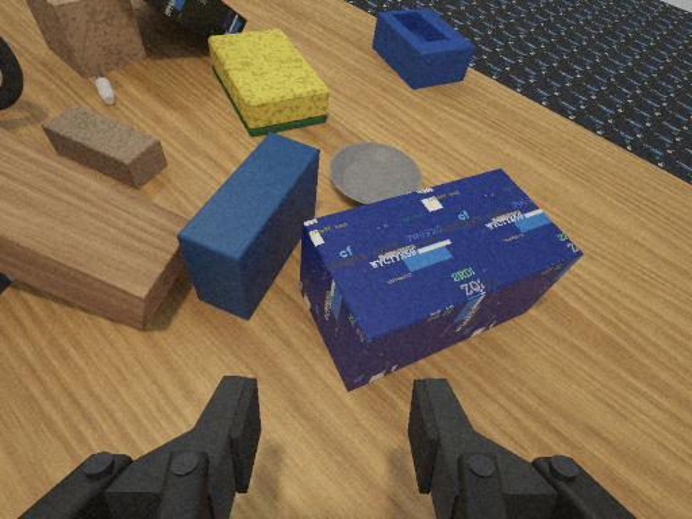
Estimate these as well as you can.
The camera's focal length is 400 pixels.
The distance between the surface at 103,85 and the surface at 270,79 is 4.7 inches.
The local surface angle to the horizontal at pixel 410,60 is 90 deg.
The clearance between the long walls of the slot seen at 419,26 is 1.1 inches.
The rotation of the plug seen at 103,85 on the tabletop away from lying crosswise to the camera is 60 deg.
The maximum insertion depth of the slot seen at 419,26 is 0.6 inches.
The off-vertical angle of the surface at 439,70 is 0 deg.
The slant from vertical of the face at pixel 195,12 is 0 deg.
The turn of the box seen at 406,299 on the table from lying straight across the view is 26 deg.
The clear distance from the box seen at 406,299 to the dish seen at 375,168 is 1.2 inches.
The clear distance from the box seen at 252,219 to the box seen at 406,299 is 0.6 inches.
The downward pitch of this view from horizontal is 53 deg.
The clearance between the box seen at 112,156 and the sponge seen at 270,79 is 2.4 inches.
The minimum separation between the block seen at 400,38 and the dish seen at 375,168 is 3.8 inches.
